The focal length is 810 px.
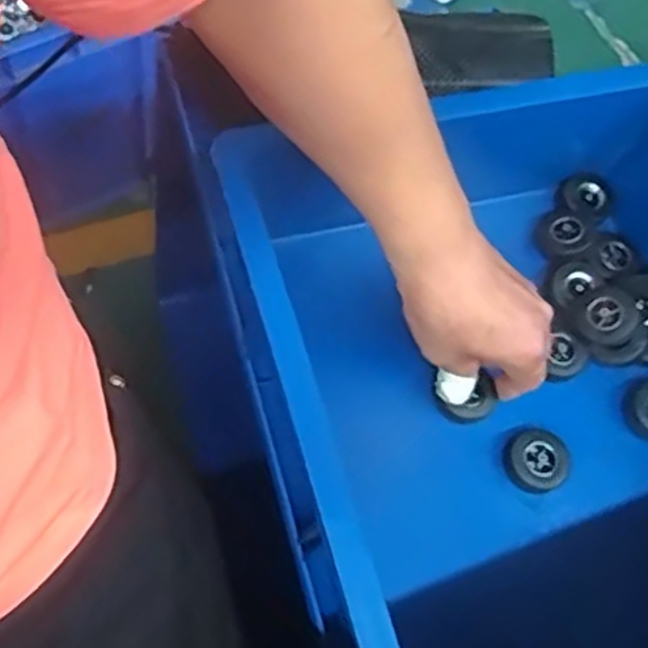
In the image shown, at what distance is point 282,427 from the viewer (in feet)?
1.700

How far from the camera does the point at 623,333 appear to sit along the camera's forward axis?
556 mm

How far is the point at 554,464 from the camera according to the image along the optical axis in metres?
0.524

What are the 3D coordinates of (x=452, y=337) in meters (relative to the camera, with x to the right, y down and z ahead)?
(0.068, 0.007, 0.456)

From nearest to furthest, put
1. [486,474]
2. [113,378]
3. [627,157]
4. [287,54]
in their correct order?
[287,54]
[113,378]
[486,474]
[627,157]

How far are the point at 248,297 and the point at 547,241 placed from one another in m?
0.212

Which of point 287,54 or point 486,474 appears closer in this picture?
point 287,54

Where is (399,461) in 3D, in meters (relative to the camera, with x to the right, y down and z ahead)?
(0.047, 0.089, 0.537)

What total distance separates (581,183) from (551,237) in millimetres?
58

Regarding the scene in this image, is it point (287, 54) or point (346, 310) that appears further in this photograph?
point (346, 310)

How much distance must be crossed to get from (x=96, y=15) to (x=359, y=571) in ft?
0.857

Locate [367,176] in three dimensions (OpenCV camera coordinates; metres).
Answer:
(0.020, -0.072, 0.398)

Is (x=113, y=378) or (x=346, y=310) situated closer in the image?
(x=113, y=378)

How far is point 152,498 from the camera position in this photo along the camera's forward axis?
0.401m

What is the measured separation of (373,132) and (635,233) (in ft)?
0.996

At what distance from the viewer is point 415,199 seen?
0.409m

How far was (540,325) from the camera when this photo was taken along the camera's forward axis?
0.466 m

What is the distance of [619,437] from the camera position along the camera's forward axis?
1.810ft

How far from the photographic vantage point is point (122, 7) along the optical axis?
0.276 meters

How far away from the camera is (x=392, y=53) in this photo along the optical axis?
1.211ft

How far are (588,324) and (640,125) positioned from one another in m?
0.141

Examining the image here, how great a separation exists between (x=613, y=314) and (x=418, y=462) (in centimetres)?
15.8

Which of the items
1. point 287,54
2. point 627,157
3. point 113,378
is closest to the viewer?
point 287,54
